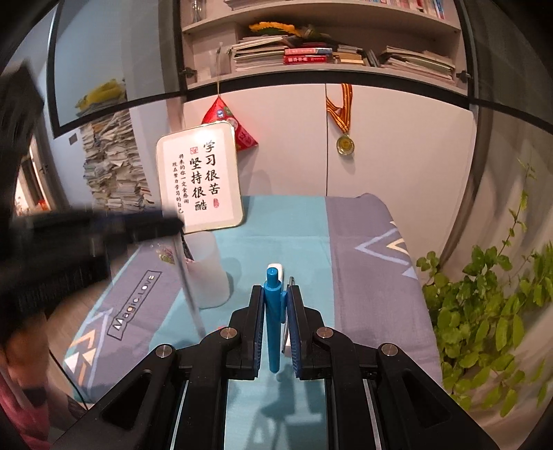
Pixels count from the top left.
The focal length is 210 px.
Prompt: Is the camera closer to the frosted cup at pixel (207, 273) than to the spot at (116, 249)?
(A) Yes (B) No
Response: B

Prompt: Find the distance between the blue pen at pixel (273, 322) and the camera.
(A) 0.43 m (B) 0.81 m (C) 0.12 m (D) 0.23 m
Response: C

Prompt: What's the depth of the spot at (384, 92) in this frame?
(A) 0.24 m (B) 0.87 m (C) 0.46 m (D) 1.65 m
Response: C

